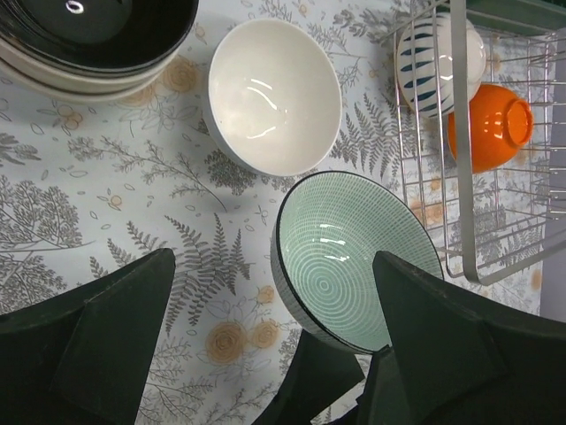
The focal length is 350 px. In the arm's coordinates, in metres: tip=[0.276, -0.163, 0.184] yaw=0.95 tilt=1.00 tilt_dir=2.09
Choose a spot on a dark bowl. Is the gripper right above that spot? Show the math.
Dark bowl: pixel (117, 37)
Where the gripper would land: (167, 236)
Gap right in the image ≈ -0.048 m
Gap up in the image ≈ 0.126 m
Image right, in the arm's axes = (cos(yaw), sin(yaw)) = (cos(0.95), sin(0.95)) = (0.582, 0.813)
Image up, in the arm's axes = (-sin(yaw), cos(yaw)) = (-0.813, 0.582)
Move = gap right × image right + gap up × image up = -0.048 × (0.582, 0.813) + 0.126 × (-0.813, 0.582) = (-0.130, 0.034) m
Goal = tip + move = (0.276, -0.163) + (-0.130, 0.034) = (0.146, -0.129) m
Length of the move = √((-0.130)² + 0.034²) = 0.134 m
Lined up (within 0.02 m)? 0.134 ≥ 0.02, so no
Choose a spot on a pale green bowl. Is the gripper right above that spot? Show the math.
Pale green bowl: pixel (339, 217)
Where the gripper would land: (167, 236)
Gap right in the image ≈ 0.084 m
Gap up in the image ≈ 0.017 m
Image right, in the arm's axes = (cos(yaw), sin(yaw)) = (cos(0.95), sin(0.95)) = (0.582, 0.813)
Image up, in the arm's axes = (-sin(yaw), cos(yaw)) = (-0.813, 0.582)
Move = gap right × image right + gap up × image up = 0.084 × (0.582, 0.813) + 0.017 × (-0.813, 0.582) = (0.035, 0.078) m
Goal = tip + move = (0.276, -0.163) + (0.035, 0.078) = (0.311, -0.085) m
Length of the move = √(0.035² + 0.078²) = 0.085 m
Lined up (within 0.02 m)? 0.085 ≥ 0.02, so no
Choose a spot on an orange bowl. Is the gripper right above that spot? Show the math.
Orange bowl: pixel (500, 115)
Where the gripper would land: (167, 236)
Gap right in the image ≈ 0.354 m
Gap up in the image ≈ 0.133 m
Image right, in the arm's axes = (cos(yaw), sin(yaw)) = (cos(0.95), sin(0.95)) = (0.582, 0.813)
Image up, in the arm's axes = (-sin(yaw), cos(yaw)) = (-0.813, 0.582)
Move = gap right × image right + gap up × image up = 0.354 × (0.582, 0.813) + 0.133 × (-0.813, 0.582) = (0.098, 0.365) m
Goal = tip + move = (0.276, -0.163) + (0.098, 0.365) = (0.374, 0.202) m
Length of the move = √(0.098² + 0.365²) = 0.378 m
Lined up (within 0.02 m)? 0.378 ≥ 0.02, so no
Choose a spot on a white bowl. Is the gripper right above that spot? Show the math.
White bowl: pixel (271, 104)
Where the gripper would land: (167, 236)
Gap right in the image ≈ 0.085 m
Gap up in the image ≈ 0.116 m
Image right, in the arm's axes = (cos(yaw), sin(yaw)) = (cos(0.95), sin(0.95)) = (0.582, 0.813)
Image up, in the arm's axes = (-sin(yaw), cos(yaw)) = (-0.813, 0.582)
Move = gap right × image right + gap up × image up = 0.085 × (0.582, 0.813) + 0.116 × (-0.813, 0.582) = (-0.045, 0.137) m
Goal = tip + move = (0.276, -0.163) + (-0.045, 0.137) = (0.231, -0.026) m
Length of the move = √((-0.045)² + 0.137²) = 0.144 m
Lined up (within 0.02 m)? 0.144 ≥ 0.02, so no
